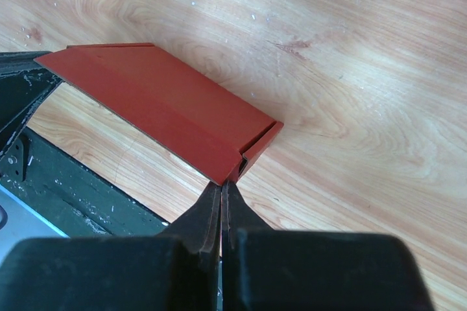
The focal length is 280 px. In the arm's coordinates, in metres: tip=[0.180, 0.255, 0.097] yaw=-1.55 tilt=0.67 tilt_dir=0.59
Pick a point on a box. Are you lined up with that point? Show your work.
Box: at (163, 104)
Going straight down, the gripper lands at: (257, 144)
Error right in the picture ≈ -0.030 m
Error up in the picture ≈ 0.042 m
Picture right, in the arm's axes = (cos(yaw), sin(yaw)) = (cos(-1.55), sin(-1.55)) = (0.021, -1.000)
Picture up, in the arm's axes = (-sin(yaw), cos(yaw)) = (1.000, 0.021)
Move = error right × picture right + error up × picture up = -0.030 × (0.021, -1.000) + 0.042 × (1.000, 0.021) = (0.041, 0.031) m
Target = tip + move = (0.180, 0.255) + (0.041, 0.031) = (0.221, 0.286) m
Length of the move = √(0.041² + 0.031²) = 0.051 m
Lined up (within 0.02 m)? 0.051 ≥ 0.02, so no
